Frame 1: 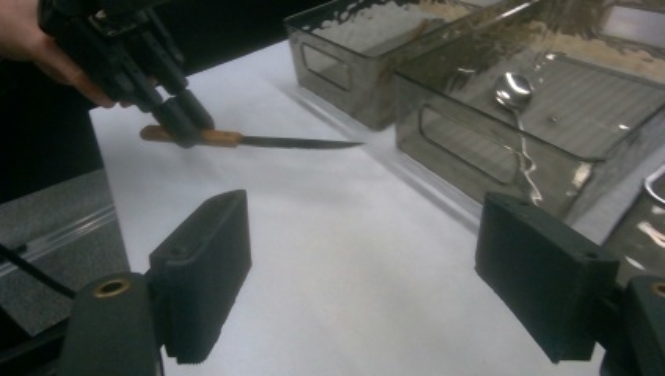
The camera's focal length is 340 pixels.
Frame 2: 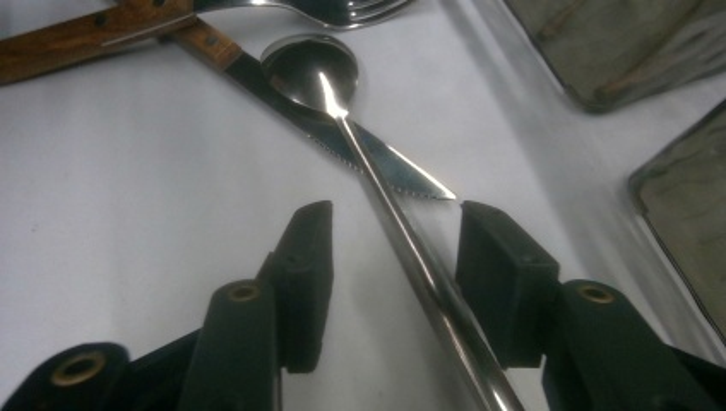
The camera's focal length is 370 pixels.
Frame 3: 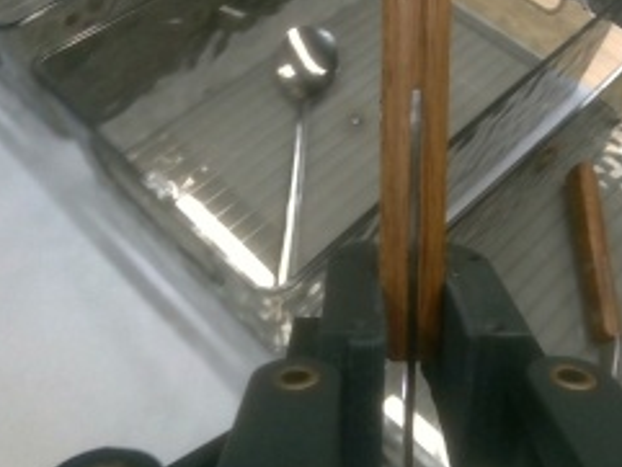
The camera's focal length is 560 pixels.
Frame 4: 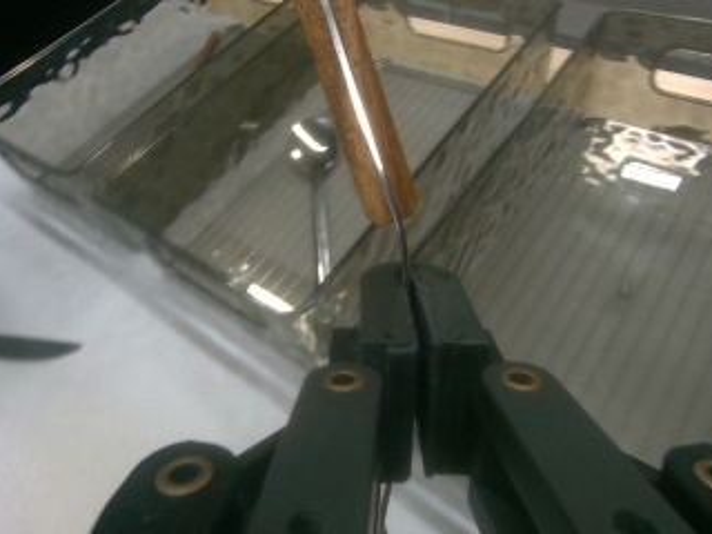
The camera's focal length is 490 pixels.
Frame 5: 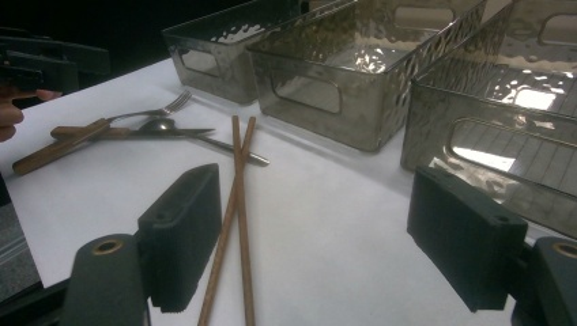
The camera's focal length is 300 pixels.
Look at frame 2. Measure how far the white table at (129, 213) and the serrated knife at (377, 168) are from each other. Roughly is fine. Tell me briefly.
My estimate is 92 millimetres.
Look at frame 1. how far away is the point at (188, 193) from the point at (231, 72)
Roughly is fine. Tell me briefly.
231 millimetres
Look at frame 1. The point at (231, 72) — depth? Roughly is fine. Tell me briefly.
Approximately 469 millimetres.
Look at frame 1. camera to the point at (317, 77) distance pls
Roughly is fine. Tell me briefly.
About 372 millimetres from the camera.
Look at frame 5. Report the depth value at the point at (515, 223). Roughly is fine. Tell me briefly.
Around 64 millimetres.
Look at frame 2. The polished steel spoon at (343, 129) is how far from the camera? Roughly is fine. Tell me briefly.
About 139 millimetres from the camera.
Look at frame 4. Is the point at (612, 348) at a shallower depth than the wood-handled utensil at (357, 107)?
No
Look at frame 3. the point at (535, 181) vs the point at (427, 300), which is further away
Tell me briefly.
Looks like the point at (535, 181).
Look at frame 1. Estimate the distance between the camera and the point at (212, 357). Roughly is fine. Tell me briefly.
Roughly 203 millimetres.
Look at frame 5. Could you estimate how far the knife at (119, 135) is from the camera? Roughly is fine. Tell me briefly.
Approximately 334 millimetres.
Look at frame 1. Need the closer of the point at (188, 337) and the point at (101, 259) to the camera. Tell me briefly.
It's the point at (188, 337).
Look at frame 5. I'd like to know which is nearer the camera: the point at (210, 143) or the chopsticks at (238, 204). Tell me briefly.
The chopsticks at (238, 204), it seems.
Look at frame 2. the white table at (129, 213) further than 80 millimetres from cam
Yes
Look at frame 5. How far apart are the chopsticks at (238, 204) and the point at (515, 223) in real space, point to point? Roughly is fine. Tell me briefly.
About 188 millimetres.
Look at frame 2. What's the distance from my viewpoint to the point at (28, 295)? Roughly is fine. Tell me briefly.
Close to 127 millimetres.
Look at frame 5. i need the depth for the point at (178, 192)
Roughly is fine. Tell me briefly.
Close to 78 millimetres.
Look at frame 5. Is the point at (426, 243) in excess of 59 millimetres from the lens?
Yes
